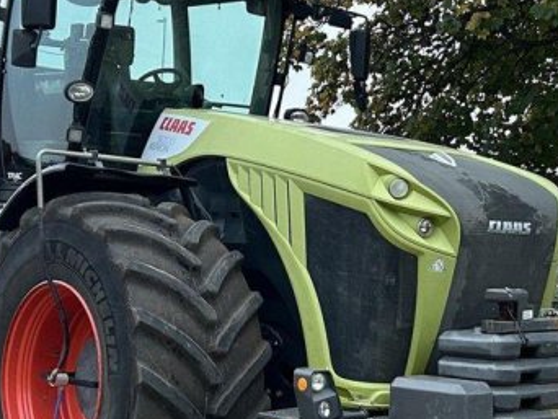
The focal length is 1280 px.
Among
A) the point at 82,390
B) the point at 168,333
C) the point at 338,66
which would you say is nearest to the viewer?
the point at 168,333

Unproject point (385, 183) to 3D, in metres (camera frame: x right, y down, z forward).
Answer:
(0.46, -0.11, 5.54)

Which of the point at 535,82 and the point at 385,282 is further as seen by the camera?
the point at 535,82

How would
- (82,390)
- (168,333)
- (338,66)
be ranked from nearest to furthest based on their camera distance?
(168,333), (82,390), (338,66)

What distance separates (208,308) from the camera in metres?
5.37

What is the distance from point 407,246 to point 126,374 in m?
1.31

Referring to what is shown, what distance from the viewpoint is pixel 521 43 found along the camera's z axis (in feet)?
36.5

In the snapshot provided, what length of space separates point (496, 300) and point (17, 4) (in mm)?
3457

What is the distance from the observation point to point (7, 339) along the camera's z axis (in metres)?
6.25

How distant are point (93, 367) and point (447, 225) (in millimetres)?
1844

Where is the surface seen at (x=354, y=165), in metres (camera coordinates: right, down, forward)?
(0.33, -0.19, 5.57)

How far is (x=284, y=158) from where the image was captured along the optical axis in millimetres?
5847

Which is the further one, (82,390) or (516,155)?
(516,155)

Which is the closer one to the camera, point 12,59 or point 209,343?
point 209,343

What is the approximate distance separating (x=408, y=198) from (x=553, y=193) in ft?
3.67

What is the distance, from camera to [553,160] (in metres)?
11.6

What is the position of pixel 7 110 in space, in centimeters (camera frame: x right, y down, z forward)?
(-155, -57, 739)

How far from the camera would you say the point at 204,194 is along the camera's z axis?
6.35 meters

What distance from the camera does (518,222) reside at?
5.90 meters

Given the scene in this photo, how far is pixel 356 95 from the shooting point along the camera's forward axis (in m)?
7.64

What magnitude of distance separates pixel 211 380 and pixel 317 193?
988mm

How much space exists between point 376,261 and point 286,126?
90 cm

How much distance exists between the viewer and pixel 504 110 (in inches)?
429
